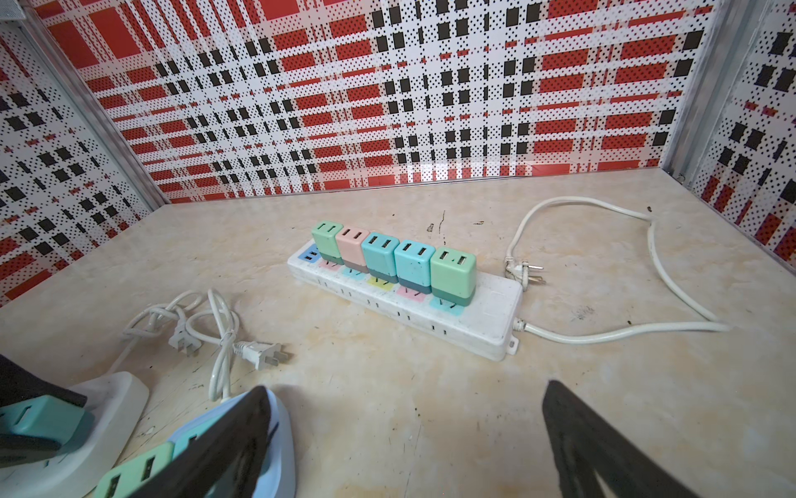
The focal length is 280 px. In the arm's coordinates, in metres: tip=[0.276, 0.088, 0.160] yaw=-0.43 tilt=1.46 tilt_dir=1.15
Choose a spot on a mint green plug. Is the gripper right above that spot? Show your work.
Mint green plug: pixel (452, 263)
Going straight down, the gripper lands: below the picture
Offset right in the picture ≈ 0.037 m
Offset up in the picture ≈ 0.158 m
Picture right, in the arm's axes = (cos(yaw), sin(yaw)) = (cos(-0.43), sin(-0.43)) = (0.909, -0.417)
Picture up, in the arm's axes = (-sin(yaw), cos(yaw)) = (0.417, 0.909)
Move = offset right × picture right + offset up × picture up = 0.037 × (0.909, -0.417) + 0.158 × (0.417, 0.909) = (0.100, 0.128) m
New position = tip + move = (0.276, 0.088) + (0.100, 0.128) = (0.376, 0.216) m
Length of the move = √(0.100² + 0.128²) = 0.162 m
Lined up (within 0.02 m)? 0.162 ≥ 0.02, so no
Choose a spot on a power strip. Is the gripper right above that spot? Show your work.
Power strip: pixel (476, 325)
Going straight down, the gripper lands: below the picture
Offset right in the picture ≈ 0.052 m
Offset up in the picture ≈ 0.128 m
Picture right, in the arm's axes = (cos(yaw), sin(yaw)) = (cos(-0.43), sin(-0.43)) = (0.909, -0.417)
Picture up, in the arm's axes = (-sin(yaw), cos(yaw)) = (0.417, 0.909)
Move = offset right × picture right + offset up × picture up = 0.052 × (0.909, -0.417) + 0.128 × (0.417, 0.909) = (0.101, 0.095) m
New position = tip + move = (0.276, 0.088) + (0.101, 0.095) = (0.377, 0.183) m
Length of the move = √(0.101² + 0.095²) = 0.139 m
Lined up (within 0.02 m)? 0.139 ≥ 0.02, so no
